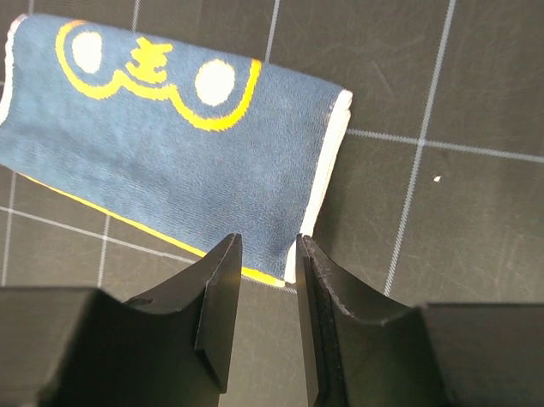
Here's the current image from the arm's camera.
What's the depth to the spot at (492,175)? 18.7 centimeters
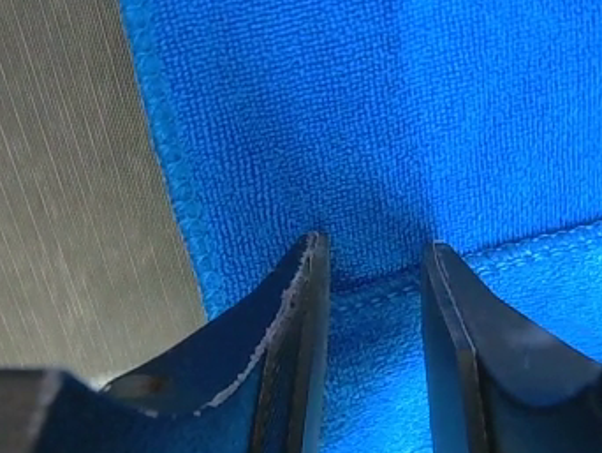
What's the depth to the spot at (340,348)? 15.3 centimeters
